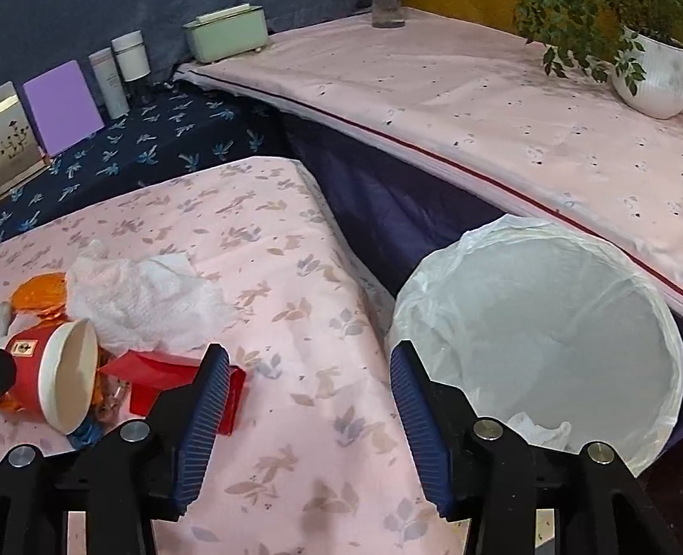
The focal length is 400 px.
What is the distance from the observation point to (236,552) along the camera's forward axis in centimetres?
19.8

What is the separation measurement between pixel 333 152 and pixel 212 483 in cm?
71.7

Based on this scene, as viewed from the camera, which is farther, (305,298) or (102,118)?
(102,118)

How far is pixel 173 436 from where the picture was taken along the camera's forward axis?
7.7cm

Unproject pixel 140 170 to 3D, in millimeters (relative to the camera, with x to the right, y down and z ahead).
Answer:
(-381, -201, 671)

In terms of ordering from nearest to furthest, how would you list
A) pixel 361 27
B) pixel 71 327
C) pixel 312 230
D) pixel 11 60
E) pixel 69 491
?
pixel 69 491 → pixel 71 327 → pixel 312 230 → pixel 11 60 → pixel 361 27

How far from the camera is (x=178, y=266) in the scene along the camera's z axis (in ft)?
1.216

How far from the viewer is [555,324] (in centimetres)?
39.5

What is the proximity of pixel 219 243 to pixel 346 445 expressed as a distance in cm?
25.1

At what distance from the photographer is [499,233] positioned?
347 millimetres

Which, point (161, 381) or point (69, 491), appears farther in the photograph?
point (161, 381)

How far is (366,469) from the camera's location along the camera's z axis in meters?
0.232

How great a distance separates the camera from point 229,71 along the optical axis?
741mm

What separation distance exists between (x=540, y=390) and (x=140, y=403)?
16.69 inches

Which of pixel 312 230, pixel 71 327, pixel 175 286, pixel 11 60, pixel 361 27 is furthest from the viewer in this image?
pixel 361 27

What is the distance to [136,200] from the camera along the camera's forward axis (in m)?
0.486

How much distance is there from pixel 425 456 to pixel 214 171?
1.674ft

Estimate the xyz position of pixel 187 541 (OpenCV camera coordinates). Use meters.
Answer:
(-0.094, 0.172, 0.202)

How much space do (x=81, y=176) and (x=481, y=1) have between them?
1103mm

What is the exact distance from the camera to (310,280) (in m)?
0.346

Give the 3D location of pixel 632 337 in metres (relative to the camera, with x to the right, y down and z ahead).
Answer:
(0.276, 0.060, 0.301)

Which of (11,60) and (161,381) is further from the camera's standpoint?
(11,60)

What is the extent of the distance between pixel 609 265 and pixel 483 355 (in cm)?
19.0
